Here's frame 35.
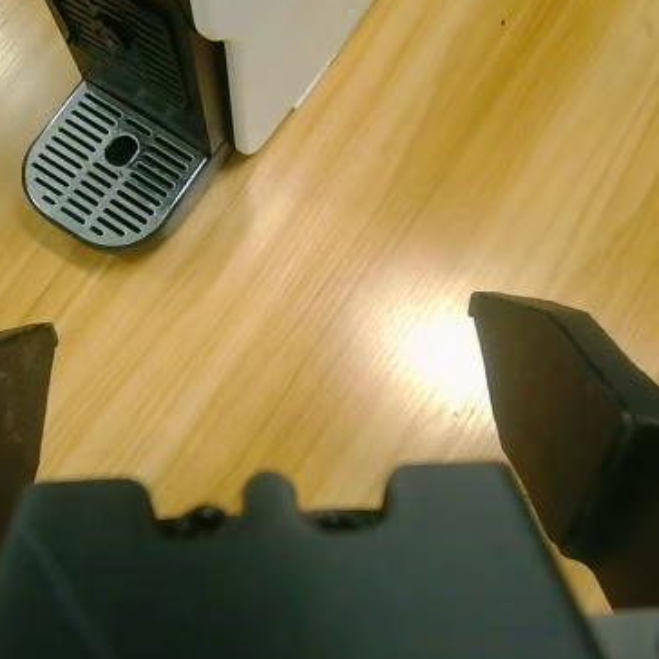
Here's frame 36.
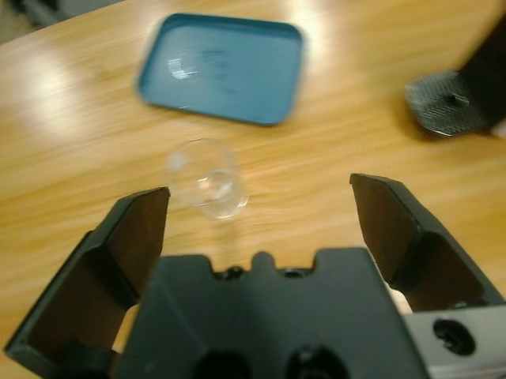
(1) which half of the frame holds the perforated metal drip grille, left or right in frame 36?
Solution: right
